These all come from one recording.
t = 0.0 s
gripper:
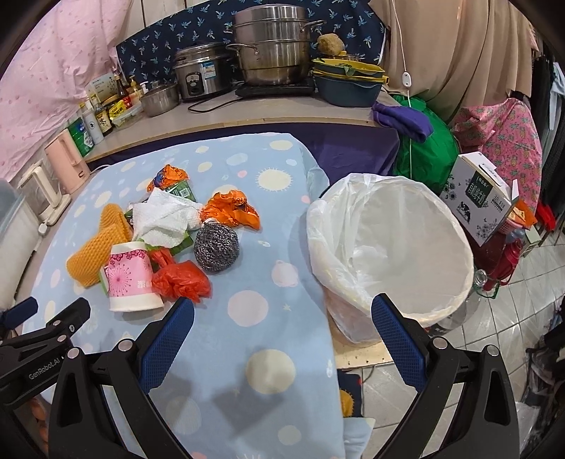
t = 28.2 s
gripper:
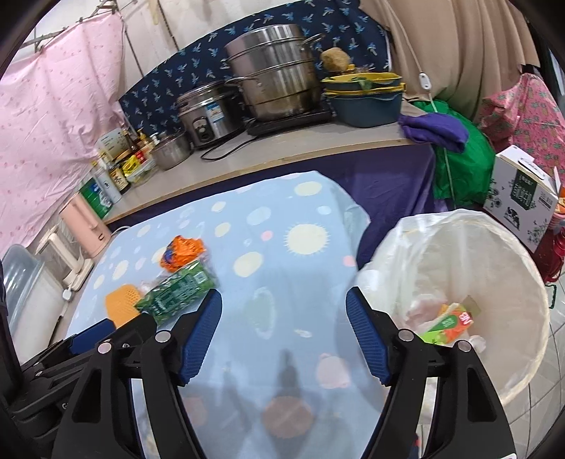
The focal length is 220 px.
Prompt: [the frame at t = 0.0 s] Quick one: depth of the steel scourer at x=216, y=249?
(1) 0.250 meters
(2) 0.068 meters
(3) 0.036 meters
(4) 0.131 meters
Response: 1

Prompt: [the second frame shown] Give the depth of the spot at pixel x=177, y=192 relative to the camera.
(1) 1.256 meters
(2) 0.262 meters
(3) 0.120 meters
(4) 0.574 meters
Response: 4

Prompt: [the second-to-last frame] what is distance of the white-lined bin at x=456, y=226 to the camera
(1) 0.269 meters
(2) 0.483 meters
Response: 1

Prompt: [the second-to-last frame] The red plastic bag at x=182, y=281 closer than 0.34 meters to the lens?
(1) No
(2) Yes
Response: 2

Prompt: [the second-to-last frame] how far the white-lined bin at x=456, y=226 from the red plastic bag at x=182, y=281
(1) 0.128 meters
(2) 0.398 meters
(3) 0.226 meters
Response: 2

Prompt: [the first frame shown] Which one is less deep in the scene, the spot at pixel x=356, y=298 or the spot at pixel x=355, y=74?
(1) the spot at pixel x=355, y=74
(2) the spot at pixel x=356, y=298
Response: 2

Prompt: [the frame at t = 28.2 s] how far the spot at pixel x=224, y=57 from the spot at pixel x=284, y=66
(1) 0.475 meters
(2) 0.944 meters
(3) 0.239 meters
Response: 1

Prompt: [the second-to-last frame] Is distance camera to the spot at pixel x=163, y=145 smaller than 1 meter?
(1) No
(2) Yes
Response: 2

